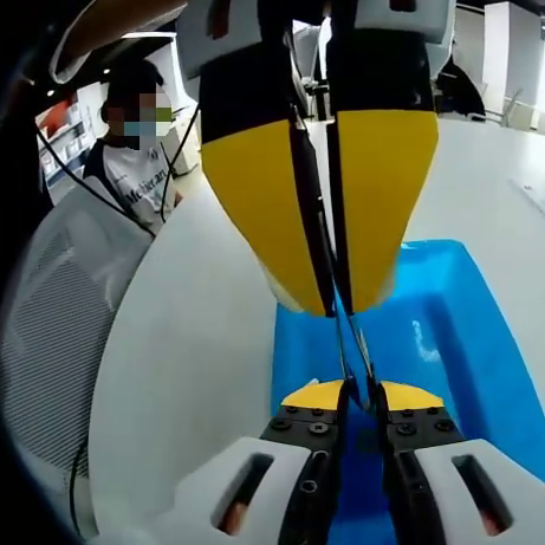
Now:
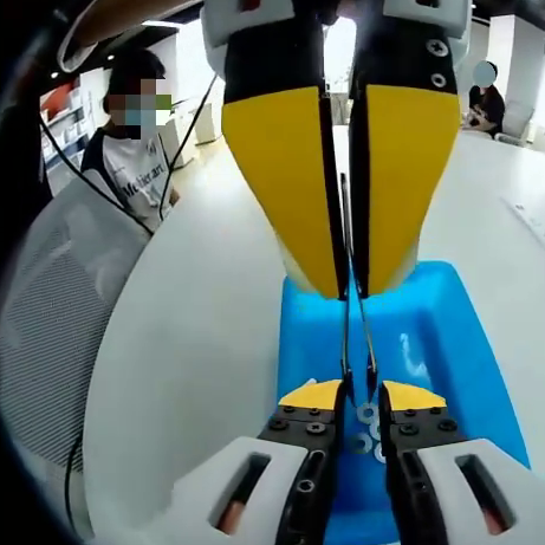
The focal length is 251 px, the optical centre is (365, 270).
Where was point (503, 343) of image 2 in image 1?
[520, 325]
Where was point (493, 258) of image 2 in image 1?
[504, 238]
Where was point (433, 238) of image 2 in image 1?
[438, 219]
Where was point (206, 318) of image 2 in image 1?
[209, 313]
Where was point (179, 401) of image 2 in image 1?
[182, 399]
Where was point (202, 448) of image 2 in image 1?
[206, 447]
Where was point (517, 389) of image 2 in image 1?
[537, 374]
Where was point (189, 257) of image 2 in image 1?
[193, 254]
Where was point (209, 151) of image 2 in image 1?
hidden
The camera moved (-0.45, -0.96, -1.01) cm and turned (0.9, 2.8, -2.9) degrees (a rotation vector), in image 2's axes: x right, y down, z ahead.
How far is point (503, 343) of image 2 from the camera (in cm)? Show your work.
Match in image 1: (520, 325)
Lens distortion: too large to triangulate
Depth ≈ 19.0 cm
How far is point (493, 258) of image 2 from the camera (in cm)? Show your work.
Match in image 1: (504, 238)
Lens distortion: too large to triangulate
Depth ≈ 26.9 cm
